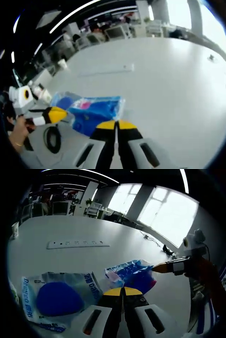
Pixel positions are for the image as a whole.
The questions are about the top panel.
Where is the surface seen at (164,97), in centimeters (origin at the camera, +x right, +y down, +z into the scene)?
(15.0, 3.9, 18.5)

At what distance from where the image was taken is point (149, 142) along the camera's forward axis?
48mm

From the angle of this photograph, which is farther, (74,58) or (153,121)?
(74,58)

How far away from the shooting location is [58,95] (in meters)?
0.314

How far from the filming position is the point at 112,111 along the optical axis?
0.128 metres

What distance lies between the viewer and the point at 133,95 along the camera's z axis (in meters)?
0.225

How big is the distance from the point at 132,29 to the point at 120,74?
2681mm

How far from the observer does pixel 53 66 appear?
1.923 metres

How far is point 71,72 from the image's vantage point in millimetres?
476

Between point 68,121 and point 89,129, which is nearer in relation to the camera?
point 89,129

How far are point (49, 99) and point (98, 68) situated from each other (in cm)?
31.6

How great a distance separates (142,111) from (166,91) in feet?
0.334

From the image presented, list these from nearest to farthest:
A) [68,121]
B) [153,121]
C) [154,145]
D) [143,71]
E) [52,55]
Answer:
1. [154,145]
2. [153,121]
3. [68,121]
4. [143,71]
5. [52,55]

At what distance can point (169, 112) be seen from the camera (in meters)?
0.152

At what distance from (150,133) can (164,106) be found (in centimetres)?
8.3

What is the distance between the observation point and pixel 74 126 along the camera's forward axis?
0.482 feet

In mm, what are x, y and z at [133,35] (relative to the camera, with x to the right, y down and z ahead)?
(634, -1603, 2055)

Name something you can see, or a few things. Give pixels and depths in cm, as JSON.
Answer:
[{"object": "power strip", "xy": [104, 70], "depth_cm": 36.3}]
